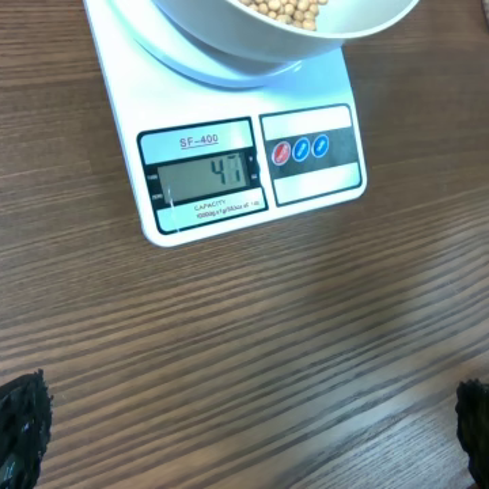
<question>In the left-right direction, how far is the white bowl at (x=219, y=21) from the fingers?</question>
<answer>Left: 0.019 m.</answer>
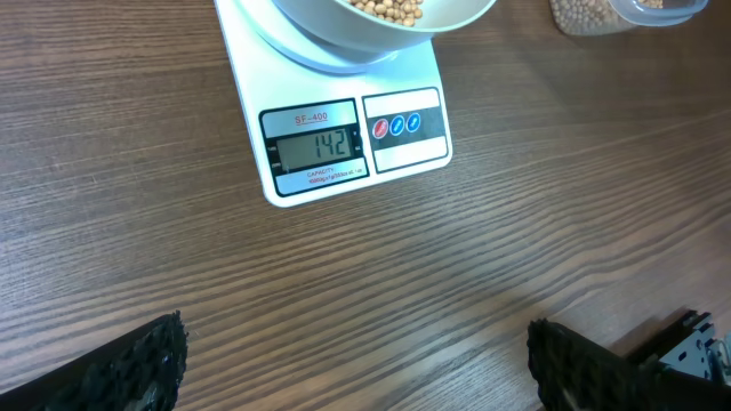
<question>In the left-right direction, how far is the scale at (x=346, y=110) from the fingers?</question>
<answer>Left: 0.014 m.</answer>
